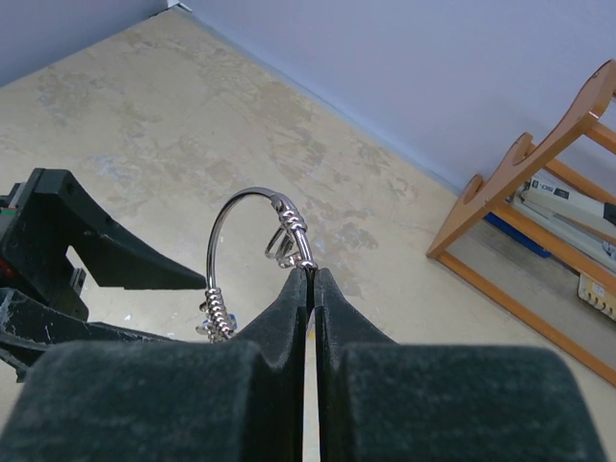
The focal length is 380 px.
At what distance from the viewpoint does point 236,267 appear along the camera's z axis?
1.668ft

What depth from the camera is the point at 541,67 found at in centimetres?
49.0

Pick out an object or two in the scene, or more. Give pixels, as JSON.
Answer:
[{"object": "silver ring", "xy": [252, 192]}]

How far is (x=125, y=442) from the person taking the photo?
3.0 centimetres

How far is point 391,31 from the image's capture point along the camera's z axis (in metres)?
0.570

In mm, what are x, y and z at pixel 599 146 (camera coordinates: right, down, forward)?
(385, -121, 505)

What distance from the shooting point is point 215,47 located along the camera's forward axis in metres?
0.715

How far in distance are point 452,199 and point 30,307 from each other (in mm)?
610

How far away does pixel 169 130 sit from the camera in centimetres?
59.7

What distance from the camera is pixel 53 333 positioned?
0.594 feet

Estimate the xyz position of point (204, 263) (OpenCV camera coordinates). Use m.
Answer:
(-0.146, 0.036, 0.503)

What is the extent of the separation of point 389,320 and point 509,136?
33.7cm

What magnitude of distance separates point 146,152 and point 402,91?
41.9 centimetres

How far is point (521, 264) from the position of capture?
610 mm

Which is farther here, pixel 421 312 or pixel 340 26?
pixel 340 26

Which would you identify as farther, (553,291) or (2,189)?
(553,291)

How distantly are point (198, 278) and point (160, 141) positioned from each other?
388 millimetres

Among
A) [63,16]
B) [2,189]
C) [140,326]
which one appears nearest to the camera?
[140,326]
